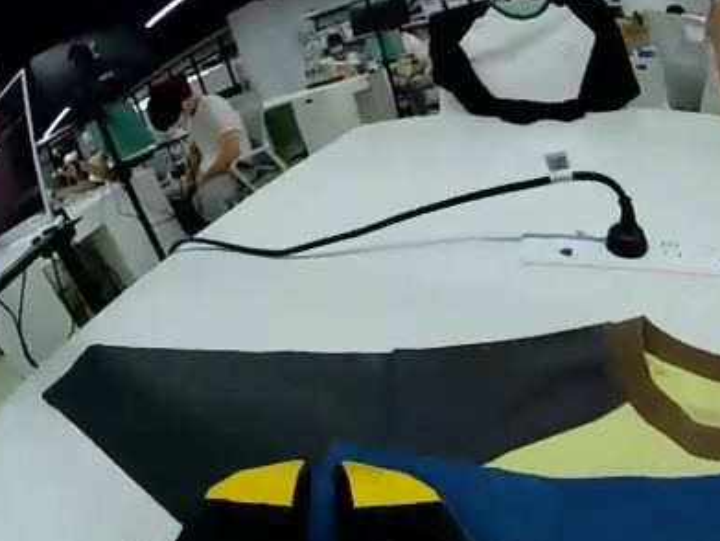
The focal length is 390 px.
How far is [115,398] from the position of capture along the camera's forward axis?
0.831 feet

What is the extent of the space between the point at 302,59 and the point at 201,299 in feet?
19.360

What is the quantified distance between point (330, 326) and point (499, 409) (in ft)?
0.448

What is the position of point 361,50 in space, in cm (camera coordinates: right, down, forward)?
(6.8, -240.6, 377.1)

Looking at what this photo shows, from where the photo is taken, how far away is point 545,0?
66.9cm

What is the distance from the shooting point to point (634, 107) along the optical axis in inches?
24.06

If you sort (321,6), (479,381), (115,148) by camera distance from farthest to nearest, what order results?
(321,6) > (115,148) > (479,381)

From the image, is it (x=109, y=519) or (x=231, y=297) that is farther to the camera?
(x=231, y=297)

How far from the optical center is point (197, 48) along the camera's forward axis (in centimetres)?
540.4

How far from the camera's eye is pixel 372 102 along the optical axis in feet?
11.646

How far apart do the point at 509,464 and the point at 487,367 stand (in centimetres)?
6.1

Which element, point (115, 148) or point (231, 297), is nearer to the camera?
point (231, 297)

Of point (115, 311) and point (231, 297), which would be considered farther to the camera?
point (115, 311)

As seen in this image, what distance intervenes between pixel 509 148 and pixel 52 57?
77.12 inches

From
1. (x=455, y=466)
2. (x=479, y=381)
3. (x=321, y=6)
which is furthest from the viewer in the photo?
(x=321, y=6)

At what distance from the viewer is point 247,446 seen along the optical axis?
193 millimetres

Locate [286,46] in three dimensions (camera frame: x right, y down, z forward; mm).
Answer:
(-1055, -3472, 5216)

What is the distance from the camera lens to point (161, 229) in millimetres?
1866

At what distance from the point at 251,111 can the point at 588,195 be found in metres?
2.078

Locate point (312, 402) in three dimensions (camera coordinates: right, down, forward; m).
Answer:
(-0.027, 0.075, 0.212)

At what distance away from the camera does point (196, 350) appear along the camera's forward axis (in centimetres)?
28.7

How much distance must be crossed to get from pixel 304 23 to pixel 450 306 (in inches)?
236.39

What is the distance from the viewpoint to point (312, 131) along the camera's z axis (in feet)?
10.631
